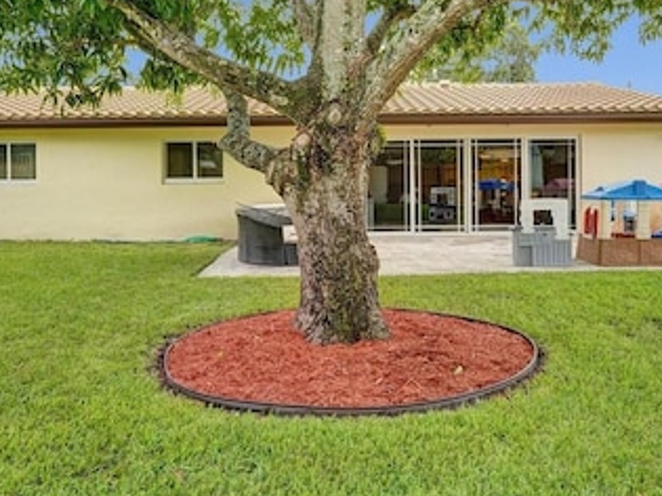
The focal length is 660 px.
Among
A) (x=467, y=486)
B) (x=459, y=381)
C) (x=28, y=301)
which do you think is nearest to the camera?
(x=467, y=486)

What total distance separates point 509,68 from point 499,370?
1211 inches

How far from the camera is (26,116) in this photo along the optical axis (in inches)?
551

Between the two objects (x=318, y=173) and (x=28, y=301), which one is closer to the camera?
(x=318, y=173)

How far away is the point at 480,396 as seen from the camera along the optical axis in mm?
4567

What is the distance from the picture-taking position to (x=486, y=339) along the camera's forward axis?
5822 millimetres

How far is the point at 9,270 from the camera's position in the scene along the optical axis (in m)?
10.2

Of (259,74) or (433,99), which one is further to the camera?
(433,99)

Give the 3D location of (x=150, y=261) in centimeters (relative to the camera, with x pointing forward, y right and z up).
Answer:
(1118, -300, -20)

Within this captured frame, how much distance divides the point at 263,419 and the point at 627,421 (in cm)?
222

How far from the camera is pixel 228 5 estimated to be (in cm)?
786

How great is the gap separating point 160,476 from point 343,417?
1229mm

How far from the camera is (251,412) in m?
4.40

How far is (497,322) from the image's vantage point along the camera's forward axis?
6586mm

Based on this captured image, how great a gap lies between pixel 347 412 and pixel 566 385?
1.62 meters

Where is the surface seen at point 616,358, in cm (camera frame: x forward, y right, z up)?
(546, 231, -87)

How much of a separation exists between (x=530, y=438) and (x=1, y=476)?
2.84 m

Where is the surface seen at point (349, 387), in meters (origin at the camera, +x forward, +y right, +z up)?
(4.69, 0.13, -0.94)

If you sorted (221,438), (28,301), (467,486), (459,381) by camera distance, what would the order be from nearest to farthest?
(467,486) < (221,438) < (459,381) < (28,301)

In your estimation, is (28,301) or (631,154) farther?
(631,154)

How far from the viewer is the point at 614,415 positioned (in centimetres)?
425

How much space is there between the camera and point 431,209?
15443mm

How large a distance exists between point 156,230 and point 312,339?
992cm
